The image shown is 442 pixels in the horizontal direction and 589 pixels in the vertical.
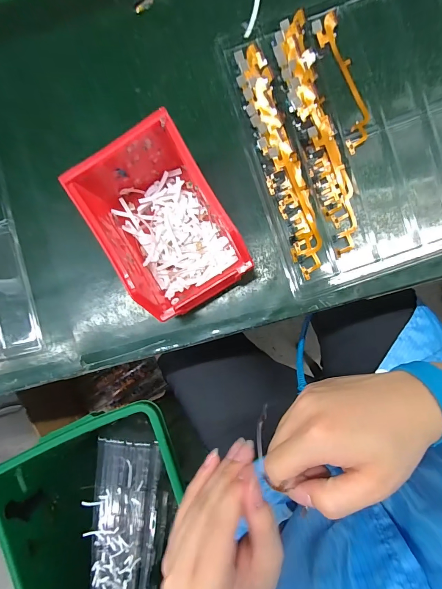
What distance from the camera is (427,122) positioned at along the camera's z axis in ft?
1.079

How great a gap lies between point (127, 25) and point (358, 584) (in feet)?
1.792

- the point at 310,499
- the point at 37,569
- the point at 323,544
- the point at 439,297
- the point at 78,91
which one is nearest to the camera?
the point at 310,499

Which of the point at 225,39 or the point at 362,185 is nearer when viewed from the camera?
the point at 362,185

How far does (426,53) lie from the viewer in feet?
1.126

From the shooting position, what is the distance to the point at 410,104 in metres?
0.336

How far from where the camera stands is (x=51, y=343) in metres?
0.367

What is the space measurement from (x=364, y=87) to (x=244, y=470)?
376mm

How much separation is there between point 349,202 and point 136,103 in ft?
0.803

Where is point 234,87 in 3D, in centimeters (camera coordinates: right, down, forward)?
(1.8, -20.1, 36.3)

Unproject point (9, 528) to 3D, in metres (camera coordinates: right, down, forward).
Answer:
(-0.347, 0.393, 0.519)

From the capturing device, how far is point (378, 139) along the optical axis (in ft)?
1.102

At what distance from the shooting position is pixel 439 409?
0.179 metres

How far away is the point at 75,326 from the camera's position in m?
0.367

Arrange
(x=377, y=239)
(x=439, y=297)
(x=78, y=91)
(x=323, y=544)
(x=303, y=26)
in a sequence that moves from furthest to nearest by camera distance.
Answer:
(x=439, y=297) → (x=78, y=91) → (x=303, y=26) → (x=377, y=239) → (x=323, y=544)

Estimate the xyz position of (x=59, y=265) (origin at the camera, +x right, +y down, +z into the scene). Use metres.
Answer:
(-0.170, -0.024, 0.377)

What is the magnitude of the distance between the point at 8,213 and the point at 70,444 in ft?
1.610

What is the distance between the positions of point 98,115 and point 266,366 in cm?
40.7

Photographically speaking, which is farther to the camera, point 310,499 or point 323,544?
point 323,544

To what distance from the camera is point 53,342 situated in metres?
0.367

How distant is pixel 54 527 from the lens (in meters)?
0.587

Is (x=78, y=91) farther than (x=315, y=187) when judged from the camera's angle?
Yes

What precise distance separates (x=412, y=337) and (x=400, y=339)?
0.061ft
